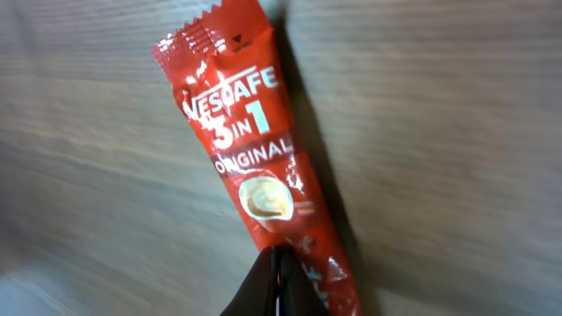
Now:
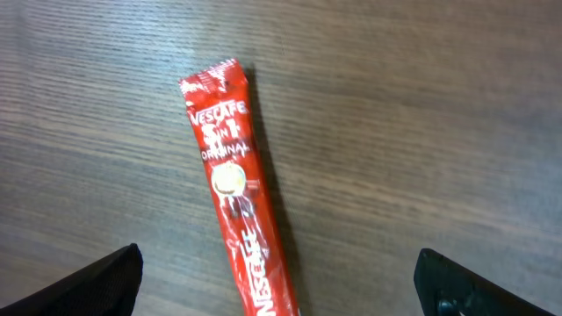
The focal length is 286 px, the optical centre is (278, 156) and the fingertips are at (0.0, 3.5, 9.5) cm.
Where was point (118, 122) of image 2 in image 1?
[136, 131]
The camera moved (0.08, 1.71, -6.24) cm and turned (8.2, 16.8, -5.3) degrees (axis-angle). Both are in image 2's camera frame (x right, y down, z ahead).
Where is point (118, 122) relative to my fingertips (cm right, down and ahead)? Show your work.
Match in image 1: (136, 131)
Lens distortion: small
Without the rotation = (136, 131) rotated by (-8.2, -16.8, 5.3) degrees = (13, 151)
Shift in x = 13 - 118 = -105 px
Pixels from centre = 13 - 278 = -265 px
Depth = (focal length * move right - pixels from centre * move ahead) / shift = (286 * 0.08 - (-265) * (-6.24)) / (-105) = (22.88 - 1653.6) / (-105) = -1630.72 / (-105) = 15.5 cm
Right of the camera = (x - centre x) * depth / focal length = (118 - 278) * 15.5 / 286 = -8.7 cm
Down from the camera = (y - centre y) * depth / focal length = (122 - 156) * 15.5 / 286 = -1.8 cm
Offset = (right, down, depth) - fingertips = (-8.7, -1.8, 15.5) - (0.0, 3.5, 9.5) = (-8.7, -5.3, 6.0) cm
Between the fingers? no
